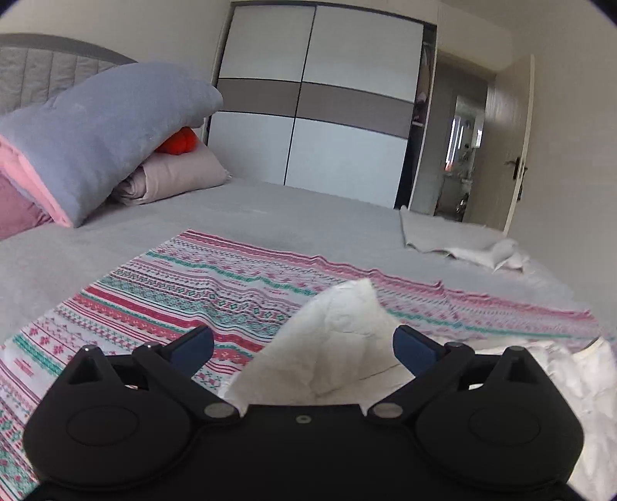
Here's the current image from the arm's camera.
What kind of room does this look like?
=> A bedroom
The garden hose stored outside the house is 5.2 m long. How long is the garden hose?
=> The garden hose is 5.2 m long.
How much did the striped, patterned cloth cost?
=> Can't tell from the photo
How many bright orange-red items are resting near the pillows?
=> Just one
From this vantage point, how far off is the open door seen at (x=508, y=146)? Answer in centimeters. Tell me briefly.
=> Roughly 176 centimeters.
